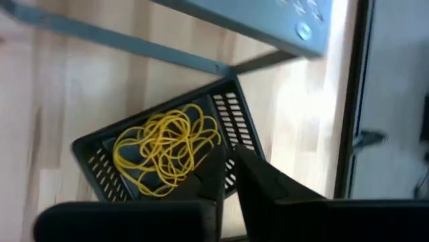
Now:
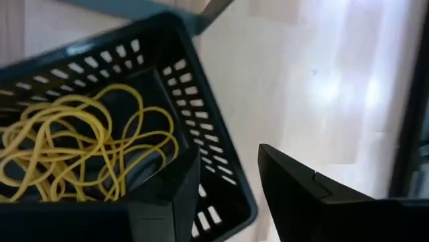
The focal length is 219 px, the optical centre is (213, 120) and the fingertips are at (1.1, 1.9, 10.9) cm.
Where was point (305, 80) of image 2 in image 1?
[286, 100]
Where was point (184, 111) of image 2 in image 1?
[224, 118]
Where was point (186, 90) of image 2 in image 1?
[231, 107]
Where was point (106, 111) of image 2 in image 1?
[188, 118]
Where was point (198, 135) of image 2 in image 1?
[233, 131]
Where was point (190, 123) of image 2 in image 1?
[227, 125]
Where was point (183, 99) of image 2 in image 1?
[226, 111]
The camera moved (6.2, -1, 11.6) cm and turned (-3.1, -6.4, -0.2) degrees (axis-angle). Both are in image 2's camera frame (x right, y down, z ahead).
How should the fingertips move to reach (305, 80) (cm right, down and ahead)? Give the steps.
In image 1: (286, 100)
Lens distortion: small
Without the rotation = (286, 100) rotated by (3.1, 6.4, 0.2) degrees = (315, 87)
Disparity in x = 315 - 305 = 10 px
Pixels from centre = 315 - 213 = 102 px
Depth = (focal length * move right - pixels from centre * move ahead) / disparity = (219 * 6.2 - 102 * 11.6) / 10 = (1357.8 - 1183.2) / 10 = 174.6 / 10 = 17.5 cm
Right of the camera = (x - centre x) * depth / focal length = (305 - 213) * 17.5 / 219 = 7.4 cm
Down from the camera = (y - centre y) * depth / focal length = (80 - 120) * 17.5 / 219 = -3.2 cm
From the fingertips = (right, down, depth) - fingertips = (7.4, -3.2, 17.5) - (1.1, 1.9, 10.9) = (6.3, -5.1, 6.6) cm
Is that point where the fingertips would close? no
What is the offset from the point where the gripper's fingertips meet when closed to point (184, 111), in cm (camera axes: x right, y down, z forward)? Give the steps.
In image 1: (224, 118)
Lens distortion: small
Without the rotation = (224, 118) rotated by (3.1, 6.4, 0.2) degrees = (249, 106)
Disparity in x = 249 - 184 = 65 px
Pixels from centre = 249 - 213 = 36 px
Depth = (focal length * move right - pixels from centre * move ahead) / disparity = (219 * 6.2 - 36 * 11.6) / 65 = (1357.8 - 417.6) / 65 = 940.2 / 65 = 14.5 cm
Right of the camera = (x - centre x) * depth / focal length = (184 - 213) * 14.5 / 219 = -1.9 cm
Down from the camera = (y - centre y) * depth / focal length = (111 - 120) * 14.5 / 219 = -0.6 cm
From the fingertips = (right, down, depth) - fingertips = (-1.9, -0.6, 14.5) - (1.1, 1.9, 10.9) = (-3.0, -2.5, 3.6) cm
Is that point where the fingertips would close? no
